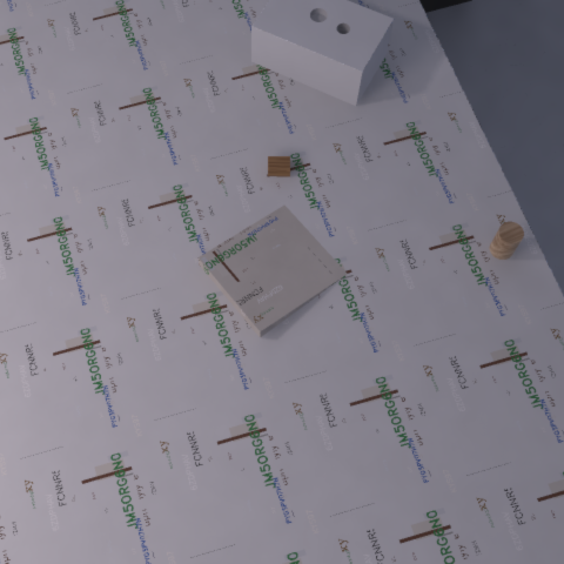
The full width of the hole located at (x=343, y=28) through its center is 1.7 cm.
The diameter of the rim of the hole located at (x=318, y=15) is 2.3 cm.
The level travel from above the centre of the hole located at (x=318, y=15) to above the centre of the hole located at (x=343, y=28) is 3.7 cm.
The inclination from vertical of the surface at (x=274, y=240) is 81 degrees.
